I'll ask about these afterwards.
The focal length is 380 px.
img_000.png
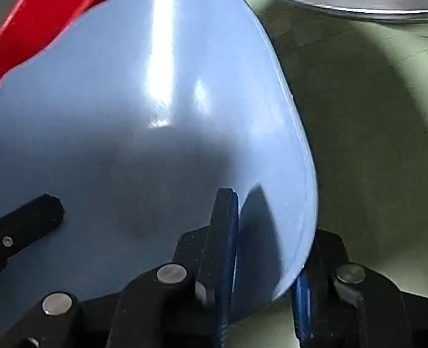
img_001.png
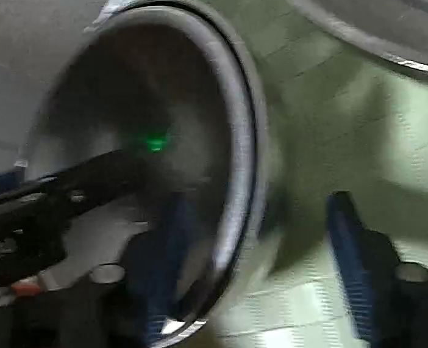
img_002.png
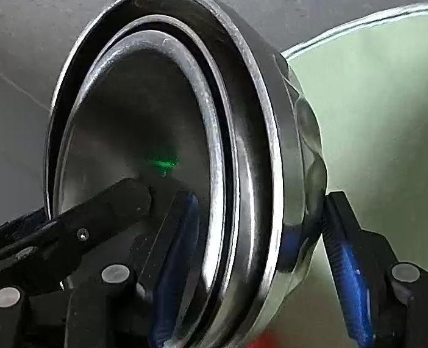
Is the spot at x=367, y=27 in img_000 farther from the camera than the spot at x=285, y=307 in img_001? Yes.
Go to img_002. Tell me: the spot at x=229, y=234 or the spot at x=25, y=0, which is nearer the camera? The spot at x=229, y=234.
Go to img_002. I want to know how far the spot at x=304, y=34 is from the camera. 1240 millimetres.
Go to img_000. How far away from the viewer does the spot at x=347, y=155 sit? 171 millimetres.
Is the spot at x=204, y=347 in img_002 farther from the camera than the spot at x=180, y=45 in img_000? No.
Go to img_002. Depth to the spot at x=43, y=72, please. 1353 millimetres.
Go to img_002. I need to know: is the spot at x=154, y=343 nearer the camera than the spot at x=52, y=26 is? Yes.
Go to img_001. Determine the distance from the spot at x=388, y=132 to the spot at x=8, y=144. 1304 millimetres.
